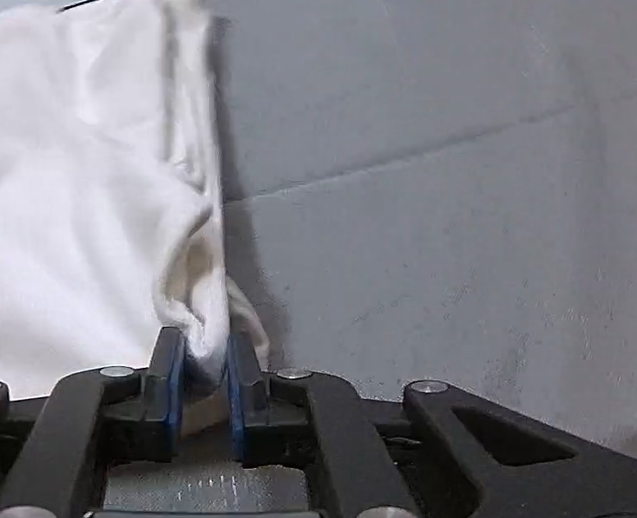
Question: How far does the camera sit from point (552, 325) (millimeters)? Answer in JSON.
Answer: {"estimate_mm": 236}

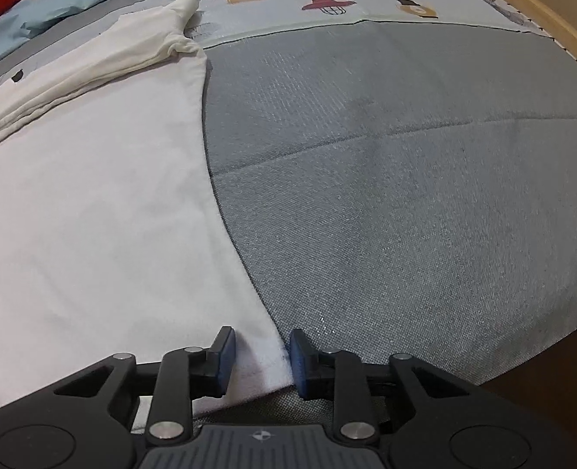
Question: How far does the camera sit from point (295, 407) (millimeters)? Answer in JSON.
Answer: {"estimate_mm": 133}

